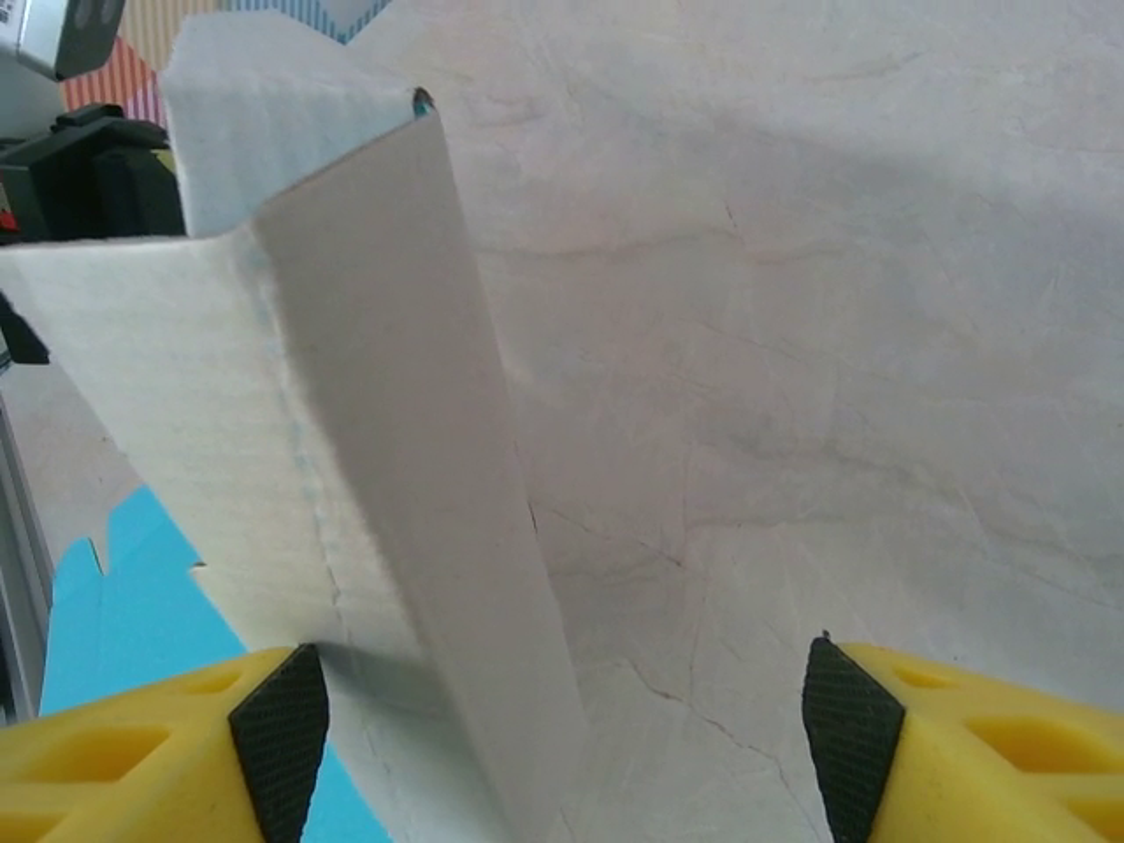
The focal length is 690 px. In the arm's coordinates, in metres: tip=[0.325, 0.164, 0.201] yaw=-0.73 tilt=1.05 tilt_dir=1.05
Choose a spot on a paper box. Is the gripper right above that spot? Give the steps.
Paper box: at (290, 369)
Where the gripper would land: (758, 785)
Error right in the image ~ -0.009 m
Error up in the image ~ 0.020 m
Image right, in the arm's axes = (cos(yaw), sin(yaw)) = (cos(-0.73), sin(-0.73)) = (0.745, -0.667)
Image up, in the arm's axes = (-sin(yaw), cos(yaw)) = (0.667, 0.745)
Move = error right * image right + error up * image up = -0.009 * (0.745, -0.667) + 0.020 * (0.667, 0.745) = (0.007, 0.021) m
Target = tip + move = (0.325, 0.164) + (0.007, 0.021) = (0.332, 0.185) m
Distance to move = sqrt(0.007**2 + 0.021**2) = 0.022 m
Lined up (within 0.02 m)? 0.022 >= 0.02, so no
